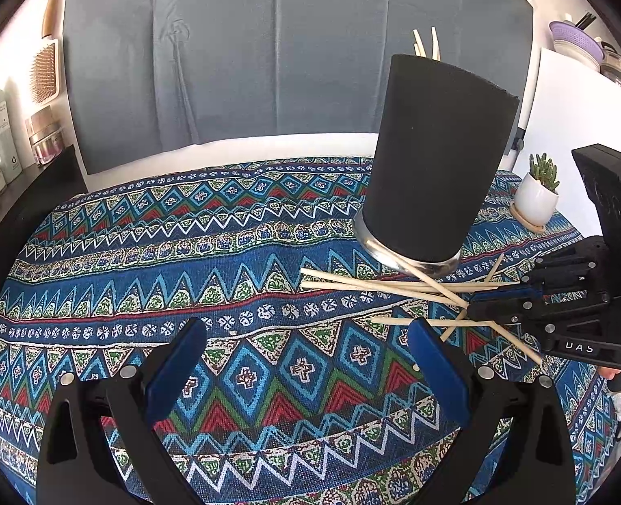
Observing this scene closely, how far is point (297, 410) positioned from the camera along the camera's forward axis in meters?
0.12

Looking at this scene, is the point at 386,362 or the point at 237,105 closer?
the point at 386,362

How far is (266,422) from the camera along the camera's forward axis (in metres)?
0.11

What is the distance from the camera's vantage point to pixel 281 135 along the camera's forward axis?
0.42 meters

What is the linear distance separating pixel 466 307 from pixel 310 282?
0.399 ft

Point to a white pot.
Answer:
[538, 196]

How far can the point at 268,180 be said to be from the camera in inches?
11.30

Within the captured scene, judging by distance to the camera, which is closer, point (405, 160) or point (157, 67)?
point (405, 160)

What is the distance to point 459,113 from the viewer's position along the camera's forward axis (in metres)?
0.12

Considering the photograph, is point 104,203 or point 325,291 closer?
point 325,291

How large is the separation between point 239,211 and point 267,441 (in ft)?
0.69

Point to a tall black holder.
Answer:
(433, 167)

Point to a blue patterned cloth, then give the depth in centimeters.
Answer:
[184,261], 19.0 centimeters

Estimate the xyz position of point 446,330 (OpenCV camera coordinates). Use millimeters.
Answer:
(100, 57, 158)

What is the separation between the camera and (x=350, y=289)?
18.4cm

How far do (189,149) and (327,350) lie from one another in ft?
1.32

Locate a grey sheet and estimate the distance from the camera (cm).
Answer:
[265, 57], 31.0 cm

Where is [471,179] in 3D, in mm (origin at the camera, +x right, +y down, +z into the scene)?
(113, -50, 143)

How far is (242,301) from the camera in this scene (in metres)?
0.17

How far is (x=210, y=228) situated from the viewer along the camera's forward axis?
22.5cm

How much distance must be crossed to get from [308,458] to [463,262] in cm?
21.8
